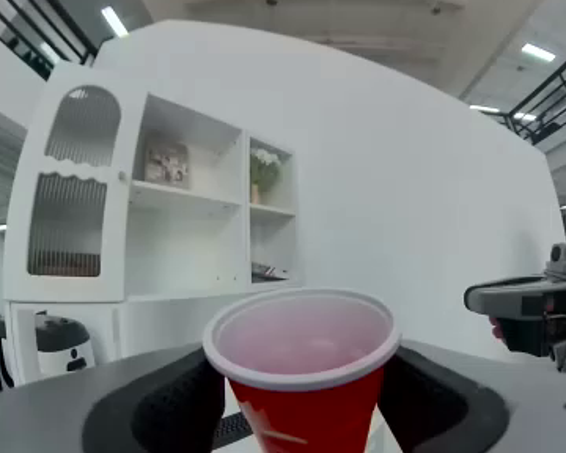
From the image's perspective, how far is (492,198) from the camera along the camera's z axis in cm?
127.5

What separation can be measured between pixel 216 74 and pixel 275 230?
1.22 meters

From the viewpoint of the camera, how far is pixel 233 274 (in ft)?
2.87

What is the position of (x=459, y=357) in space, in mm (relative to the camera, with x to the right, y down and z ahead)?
(66, 50, 70)

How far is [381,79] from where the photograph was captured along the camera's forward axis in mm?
1492

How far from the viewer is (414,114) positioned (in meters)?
1.41

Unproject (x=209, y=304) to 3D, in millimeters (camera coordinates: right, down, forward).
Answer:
(-405, 428, 1250)

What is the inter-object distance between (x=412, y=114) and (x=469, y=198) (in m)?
0.69

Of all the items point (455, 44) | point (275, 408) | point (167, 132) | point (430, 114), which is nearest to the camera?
point (275, 408)

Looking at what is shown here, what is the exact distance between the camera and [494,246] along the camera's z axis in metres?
1.20

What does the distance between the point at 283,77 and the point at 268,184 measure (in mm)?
848

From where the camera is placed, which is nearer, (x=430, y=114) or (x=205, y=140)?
(x=205, y=140)

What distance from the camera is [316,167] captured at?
4.308ft

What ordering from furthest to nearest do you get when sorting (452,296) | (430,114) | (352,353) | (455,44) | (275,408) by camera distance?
(455,44) > (430,114) > (452,296) > (352,353) > (275,408)

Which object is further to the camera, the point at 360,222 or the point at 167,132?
the point at 360,222

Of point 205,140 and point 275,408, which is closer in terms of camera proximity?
point 275,408

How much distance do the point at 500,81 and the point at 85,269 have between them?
6.14 m

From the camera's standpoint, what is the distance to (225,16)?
2980 mm

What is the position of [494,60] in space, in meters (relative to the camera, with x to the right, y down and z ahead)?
(3.948, -3.178, 2.953)

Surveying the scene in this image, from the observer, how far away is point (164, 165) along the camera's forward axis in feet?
2.81

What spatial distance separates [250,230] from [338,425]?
1.11 meters

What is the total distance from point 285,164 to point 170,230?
0.62m

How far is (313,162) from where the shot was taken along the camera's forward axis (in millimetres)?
1318
